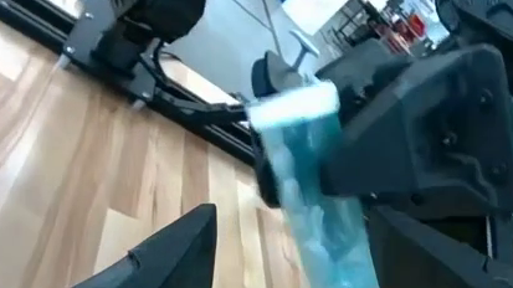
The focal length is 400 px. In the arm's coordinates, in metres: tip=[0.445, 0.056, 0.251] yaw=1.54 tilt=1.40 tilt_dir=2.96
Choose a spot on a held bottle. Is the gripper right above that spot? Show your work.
Held bottle: pixel (313, 207)
Where the gripper would land: below the picture
Gap right in the picture ≈ 0.006 m
Gap up in the picture ≈ 0.011 m
Picture right, in the arm's axes = (cos(yaw), sin(yaw)) = (cos(1.54), sin(1.54)) = (0.031, 1.000)
Picture up, in the arm's axes = (-sin(yaw), cos(yaw)) = (-1.000, 0.031)
Move = gap right · picture right + gap up · picture up = 0.006 · (0.031, 1.000) + 0.011 · (-1.000, 0.031) = (-0.011, 0.006) m
Goal = tip + move = (0.445, 0.056) + (-0.011, 0.006) = (0.434, 0.062) m
Length of the move = √((-0.011)² + 0.006²) = 0.013 m
Lined up (within 0.02 m)? 0.013 < 0.02, so yes
